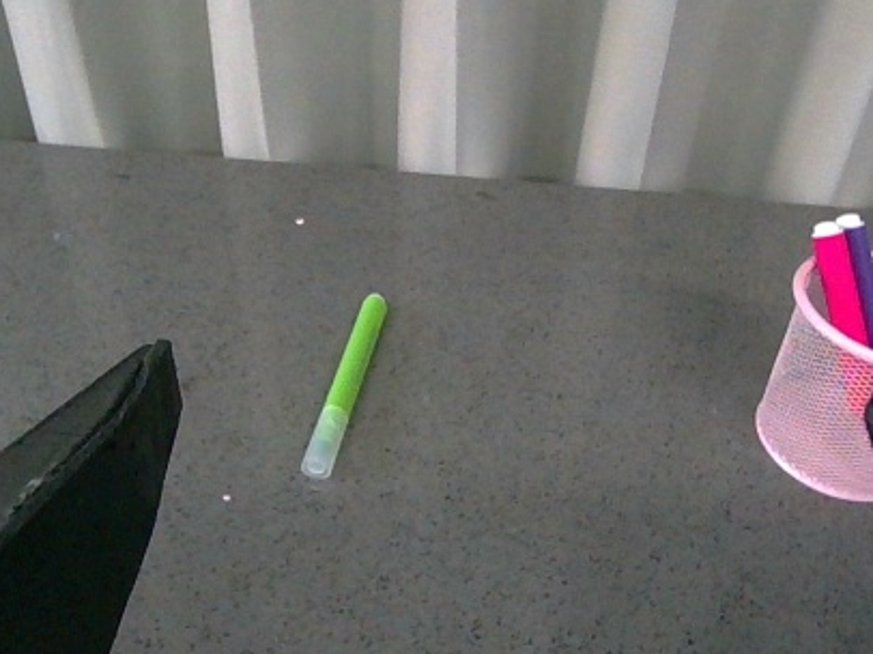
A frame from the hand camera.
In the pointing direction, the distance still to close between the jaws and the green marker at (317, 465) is 9.0 inches.
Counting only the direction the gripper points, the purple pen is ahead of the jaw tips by 10.9 inches.
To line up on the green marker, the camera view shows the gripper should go down.
